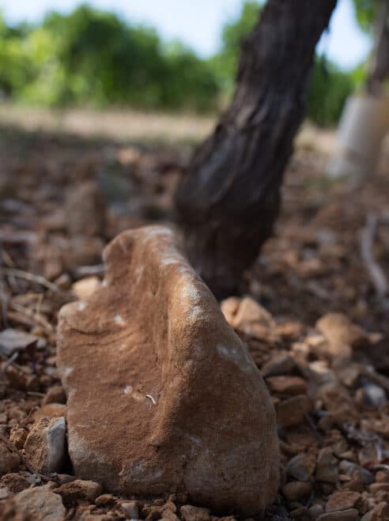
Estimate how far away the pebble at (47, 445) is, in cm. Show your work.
Opposite edges: (44, 418), (44, 475)
Physical size ≈ 3.4 cm
Size in pixels = 475 − 418 = 57 px
Focal length ≈ 520 px
Distance from the camera = focal length × physical size ÷ size in pixels = 520 × 3.4 ÷ 57 = 31.0 cm
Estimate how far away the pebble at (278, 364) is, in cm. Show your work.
Opposite edges: (260, 369), (295, 363)
Physical size ≈ 3.0 cm
Size in pixels = √((295 − 260)² + (369 − 363)²) = 36 px
Distance from the camera = focal length × physical size ÷ size in pixels = 520 × 3.0 ÷ 36 = 43.3 cm
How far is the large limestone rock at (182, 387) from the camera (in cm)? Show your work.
Opposite edges: (157, 224), (157, 494)
Physical size ≈ 15.4 cm
Size in pixels = 494 − 224 = 270 px
Distance from the camera = focal length × physical size ÷ size in pixels = 520 × 15.4 ÷ 270 = 29.7 cm
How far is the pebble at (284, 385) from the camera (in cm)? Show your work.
Opposite edges: (267, 385), (307, 385)
Physical size ≈ 3.2 cm
Size in pixels = 307 − 267 = 40 px
Distance from the camera = focal length × physical size ÷ size in pixels = 520 × 3.2 ÷ 40 = 41.6 cm
